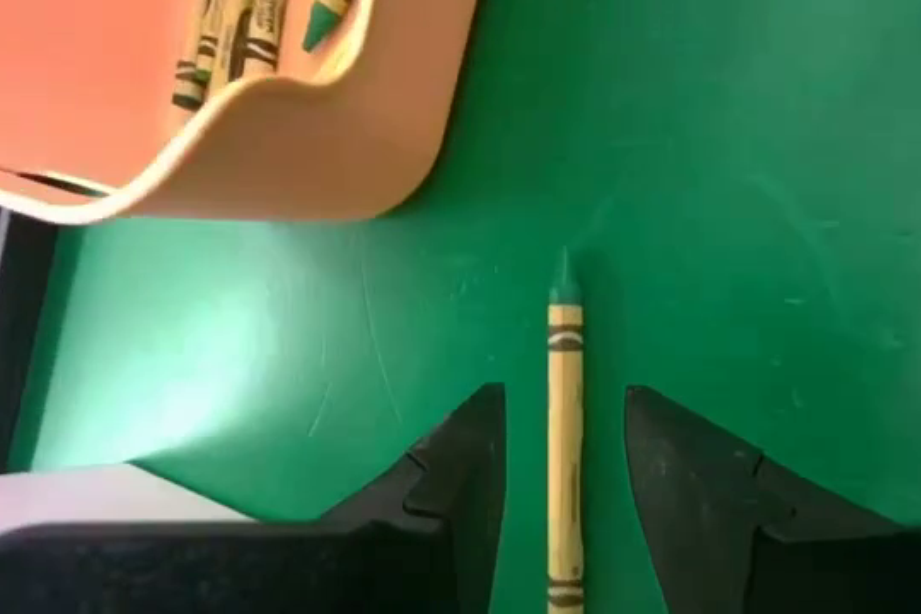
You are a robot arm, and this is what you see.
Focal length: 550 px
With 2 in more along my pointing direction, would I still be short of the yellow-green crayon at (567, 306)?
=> No.
